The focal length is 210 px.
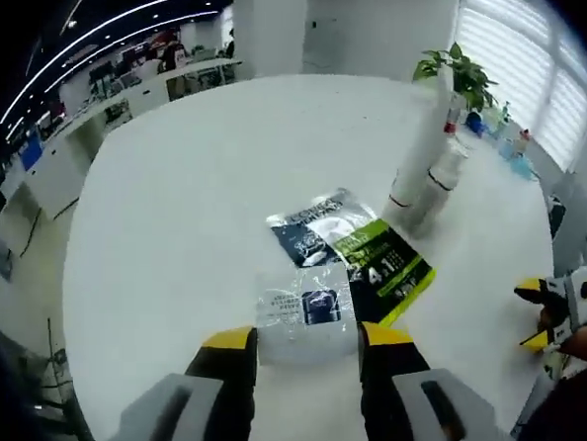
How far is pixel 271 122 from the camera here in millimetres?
392

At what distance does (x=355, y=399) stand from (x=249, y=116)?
0.500 metres

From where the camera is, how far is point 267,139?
341 mm

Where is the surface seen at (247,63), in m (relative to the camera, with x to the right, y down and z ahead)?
(-0.598, -1.970, 2.042)

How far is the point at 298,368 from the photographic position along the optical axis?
130mm

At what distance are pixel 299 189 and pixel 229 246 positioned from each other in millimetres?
111

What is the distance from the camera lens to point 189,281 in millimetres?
173

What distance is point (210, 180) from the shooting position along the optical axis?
0.875 ft

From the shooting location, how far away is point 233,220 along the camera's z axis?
222 millimetres

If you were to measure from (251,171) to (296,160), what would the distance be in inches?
2.70

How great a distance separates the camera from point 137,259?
183 mm

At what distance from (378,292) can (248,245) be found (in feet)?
0.432

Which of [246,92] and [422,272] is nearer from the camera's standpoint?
[422,272]

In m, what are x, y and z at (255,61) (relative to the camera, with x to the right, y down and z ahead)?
(-0.476, -1.897, 1.942)

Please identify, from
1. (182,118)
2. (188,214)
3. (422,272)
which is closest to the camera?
(422,272)

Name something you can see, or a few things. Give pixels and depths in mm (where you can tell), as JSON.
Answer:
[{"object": "big round white table", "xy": [166, 209], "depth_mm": 232}, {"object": "green plant", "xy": [461, 72]}, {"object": "small clear packet", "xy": [304, 322]}]

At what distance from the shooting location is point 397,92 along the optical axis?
2.521 feet

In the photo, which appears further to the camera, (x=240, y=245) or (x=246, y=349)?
(x=240, y=245)
